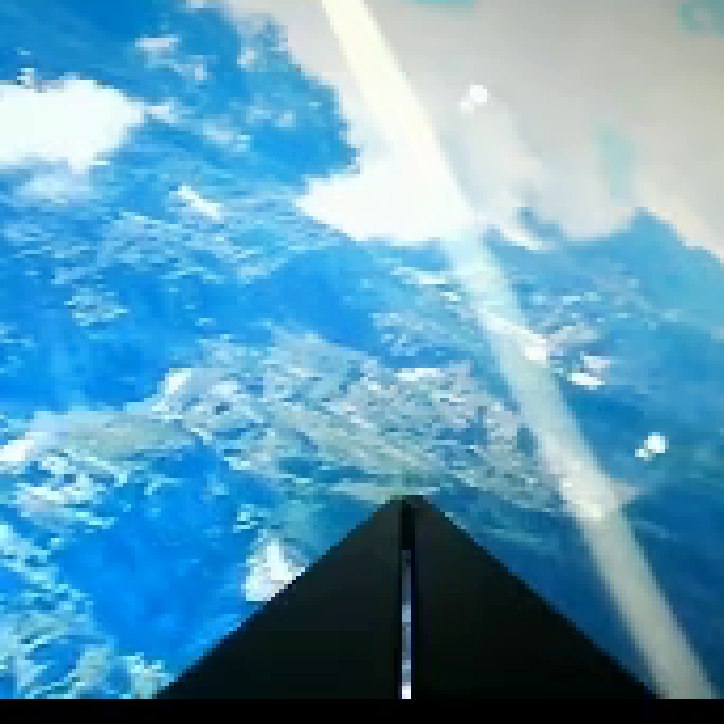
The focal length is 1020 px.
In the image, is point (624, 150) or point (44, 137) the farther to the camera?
point (624, 150)

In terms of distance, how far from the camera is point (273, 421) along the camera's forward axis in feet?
1.693

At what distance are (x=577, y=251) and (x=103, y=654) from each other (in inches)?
16.45

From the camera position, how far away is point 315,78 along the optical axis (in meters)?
0.630

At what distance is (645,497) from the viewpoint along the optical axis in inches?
24.74

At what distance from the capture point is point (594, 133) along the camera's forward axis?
753 mm

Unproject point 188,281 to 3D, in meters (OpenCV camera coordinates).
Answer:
(-0.089, -0.041, 0.525)

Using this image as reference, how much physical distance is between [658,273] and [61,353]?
43.7 centimetres

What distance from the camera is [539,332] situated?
64.4 centimetres

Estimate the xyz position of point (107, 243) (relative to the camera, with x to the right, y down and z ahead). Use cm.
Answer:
(-12.7, -5.9, 51.0)

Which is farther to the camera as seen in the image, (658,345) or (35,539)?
(658,345)

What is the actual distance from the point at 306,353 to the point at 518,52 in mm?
333

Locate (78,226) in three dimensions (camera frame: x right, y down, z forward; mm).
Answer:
(-141, -67, 506)

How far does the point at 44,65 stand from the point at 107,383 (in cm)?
18.0

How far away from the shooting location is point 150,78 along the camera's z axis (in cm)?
56.5

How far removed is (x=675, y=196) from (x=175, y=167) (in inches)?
15.86

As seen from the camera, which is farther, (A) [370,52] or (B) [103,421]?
(A) [370,52]

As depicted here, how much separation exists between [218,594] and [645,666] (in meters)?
0.260

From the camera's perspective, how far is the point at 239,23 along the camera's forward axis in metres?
0.615

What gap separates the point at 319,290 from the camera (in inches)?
22.31

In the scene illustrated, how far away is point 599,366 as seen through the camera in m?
0.658
